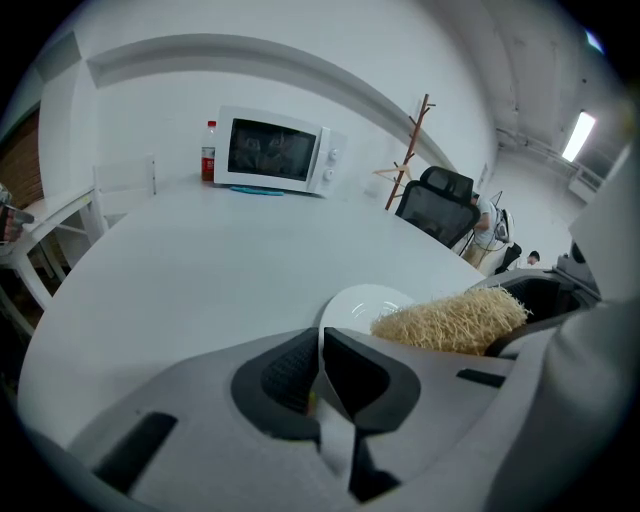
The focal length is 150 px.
> Need to know the nearer one: the surface at x=219, y=338 or the surface at x=388, y=164.
The surface at x=219, y=338.
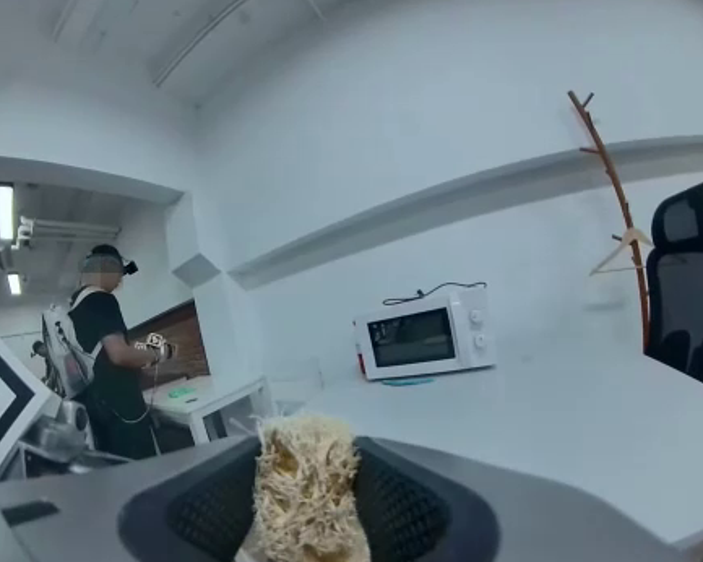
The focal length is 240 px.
> Need to know the nearer one: the surface at x=263, y=397 or the surface at x=203, y=182.
The surface at x=263, y=397.
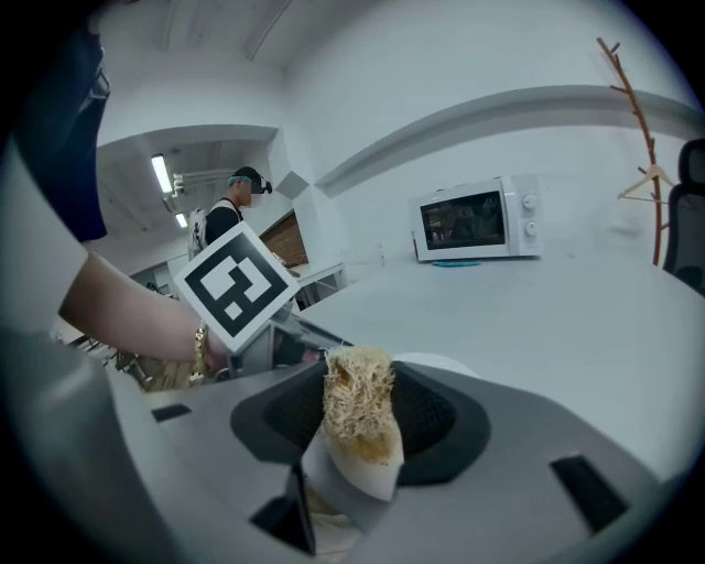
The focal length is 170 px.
> Need to know the nearer one: the surface at x=269, y=172 or the surface at x=365, y=176.
The surface at x=365, y=176.
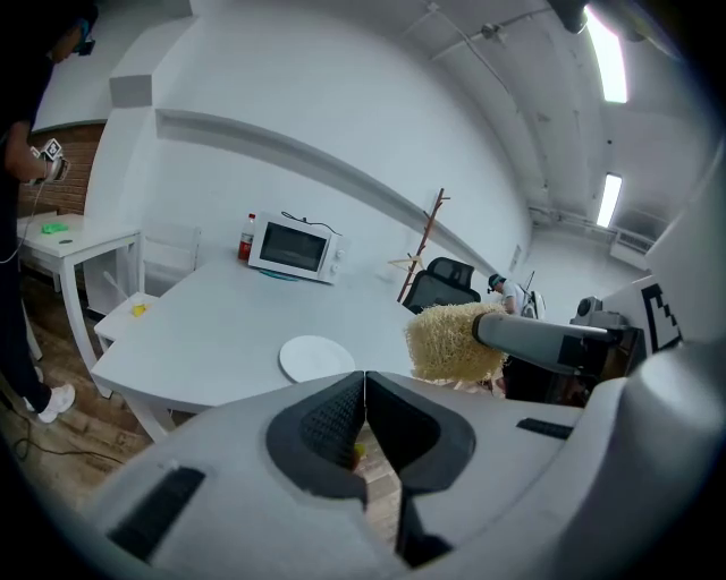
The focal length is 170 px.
> Need to know the nearer one: the surface at x=501, y=247 or the surface at x=390, y=289.
The surface at x=390, y=289.
